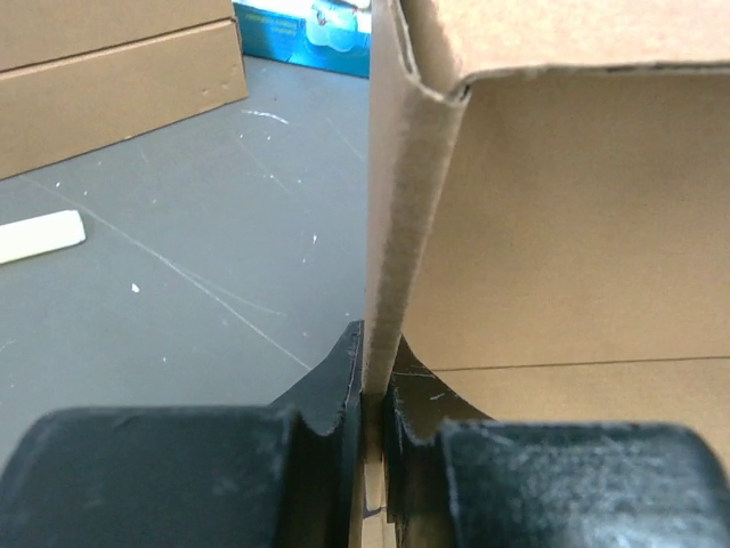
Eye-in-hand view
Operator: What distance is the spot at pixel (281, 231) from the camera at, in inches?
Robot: About 11.8 in.
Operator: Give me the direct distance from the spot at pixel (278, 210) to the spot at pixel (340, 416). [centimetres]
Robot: About 25.1 cm.
